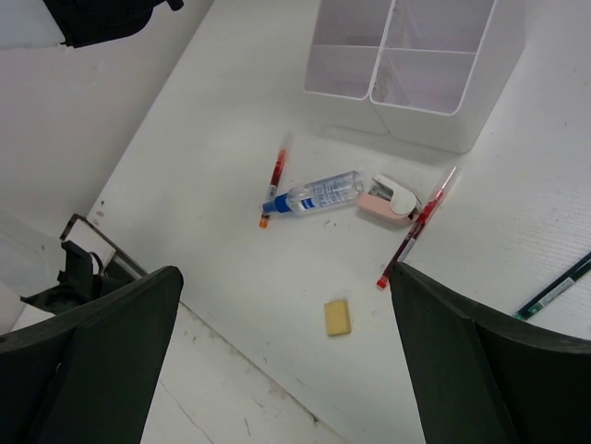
Sanity check: how long is the yellow eraser really? Roughly is fine.
=> 3cm
which is nearer, the dark pen or the blue-white tube
=> The dark pen
How far are the blue-white tube seen at (x=319, y=195) and the yellow eraser seen at (x=337, y=317) from each other? Roughly is fine.
=> 14cm
Does the yellow eraser measure less than 1cm from side to side? Answer yes or no.
=> No
What's the distance to the yellow eraser from the camera position? Roughly is fine.
=> 37cm
